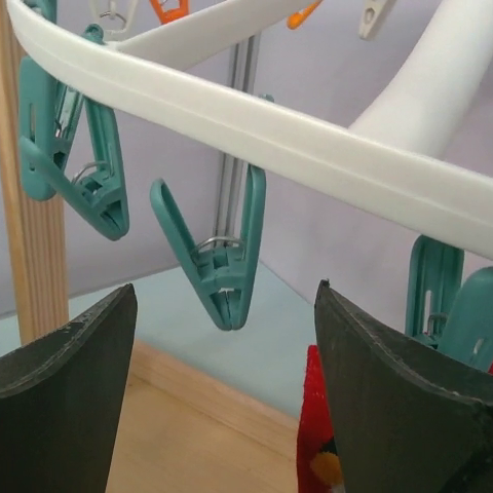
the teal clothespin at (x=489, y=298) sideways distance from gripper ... right 2.4 inches
